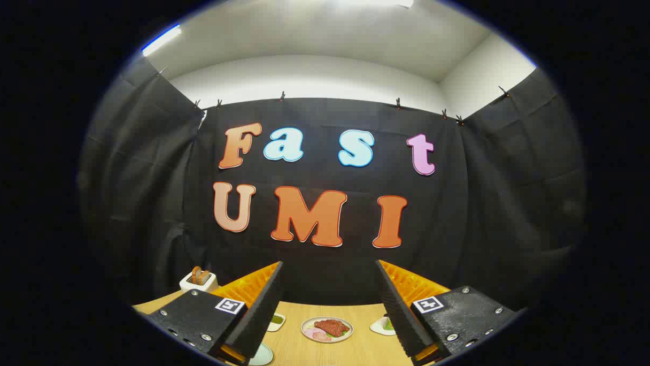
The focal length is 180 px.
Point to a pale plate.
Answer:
(261,355)

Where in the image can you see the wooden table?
(360, 352)

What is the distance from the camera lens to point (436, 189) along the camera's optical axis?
2.802ft

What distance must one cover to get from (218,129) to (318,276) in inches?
49.55

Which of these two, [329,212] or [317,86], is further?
[317,86]

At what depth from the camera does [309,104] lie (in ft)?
3.490

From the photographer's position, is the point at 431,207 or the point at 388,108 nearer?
the point at 431,207

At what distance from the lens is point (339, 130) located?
97.5 centimetres

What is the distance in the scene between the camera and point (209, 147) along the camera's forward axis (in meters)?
1.002

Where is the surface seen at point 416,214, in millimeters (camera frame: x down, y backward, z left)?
(186, -825, -481)

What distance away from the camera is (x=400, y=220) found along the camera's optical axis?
820 millimetres

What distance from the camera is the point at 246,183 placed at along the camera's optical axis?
35.60 inches

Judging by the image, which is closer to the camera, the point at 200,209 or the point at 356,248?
the point at 356,248

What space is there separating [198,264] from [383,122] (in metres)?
1.556

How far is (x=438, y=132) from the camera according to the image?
953 mm

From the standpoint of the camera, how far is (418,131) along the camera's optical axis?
37.57 inches

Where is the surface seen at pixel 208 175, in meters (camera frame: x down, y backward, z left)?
(-0.066, -0.945, 0.744)

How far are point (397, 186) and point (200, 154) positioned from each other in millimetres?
1288

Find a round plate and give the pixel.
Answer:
(327, 329)

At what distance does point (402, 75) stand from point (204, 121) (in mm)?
1968
